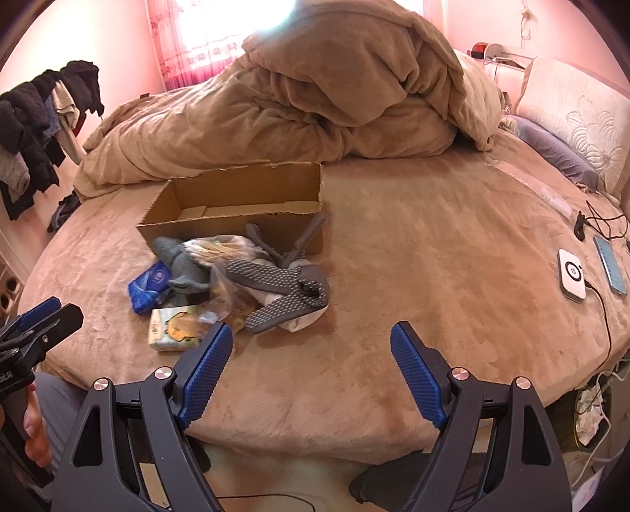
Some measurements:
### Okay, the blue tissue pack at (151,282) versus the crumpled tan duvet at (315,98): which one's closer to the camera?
Looks like the blue tissue pack.

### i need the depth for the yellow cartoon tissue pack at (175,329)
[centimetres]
Estimated at 22.0 cm.

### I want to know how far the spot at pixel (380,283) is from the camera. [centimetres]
26.1 cm from the camera.

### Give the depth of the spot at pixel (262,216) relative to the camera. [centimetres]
I'd say 25.4 cm.

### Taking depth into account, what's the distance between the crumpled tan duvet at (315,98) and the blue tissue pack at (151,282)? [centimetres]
Just about 41.2 cm.

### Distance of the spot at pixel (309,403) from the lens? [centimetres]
19.1 cm.

